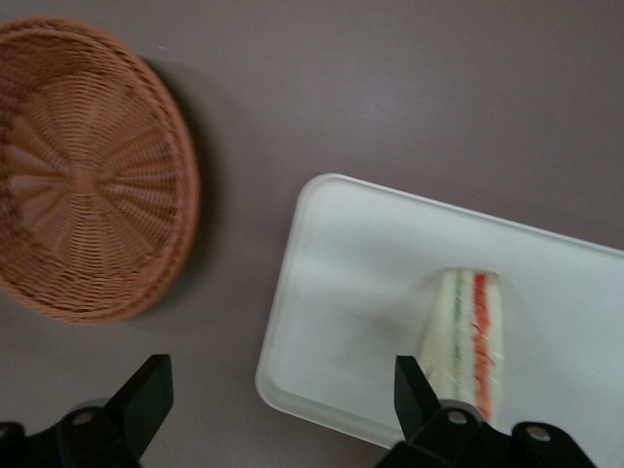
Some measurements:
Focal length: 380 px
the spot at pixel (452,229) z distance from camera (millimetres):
355
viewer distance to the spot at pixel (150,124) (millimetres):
375
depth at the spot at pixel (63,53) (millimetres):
356
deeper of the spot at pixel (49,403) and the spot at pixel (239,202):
spot at pixel (49,403)
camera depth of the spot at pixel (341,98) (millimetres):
352
